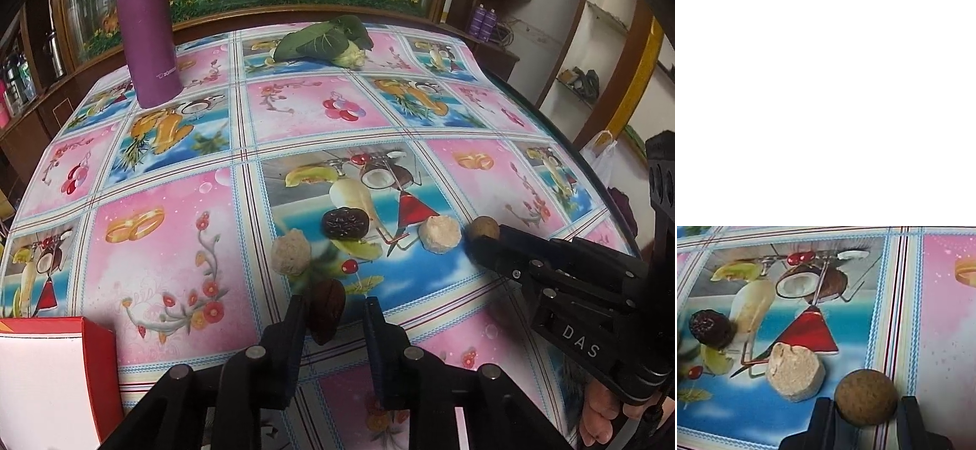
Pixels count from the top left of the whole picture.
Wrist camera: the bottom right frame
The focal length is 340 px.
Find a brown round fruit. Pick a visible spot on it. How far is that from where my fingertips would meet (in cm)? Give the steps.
Where the fingertips would meet: pixel (866, 416), depth: about 12.9 cm
Brown round fruit: pixel (866, 397), depth: about 11.7 cm
Ahead = object depth - fingertip depth = 11.7 - 12.9 = -1.2 cm
Right of the fingertips: about 0.0 cm
Down from the fingertips: about -1.0 cm
Total distance = sqrt(ahead^2 + right^2 + down^2) = sqrt((-1.2)^2 + 0.0^2 + (-1.0)^2) = 1.6 cm
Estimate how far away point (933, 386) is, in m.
0.14
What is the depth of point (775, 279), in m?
0.19
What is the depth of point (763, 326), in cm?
17.1
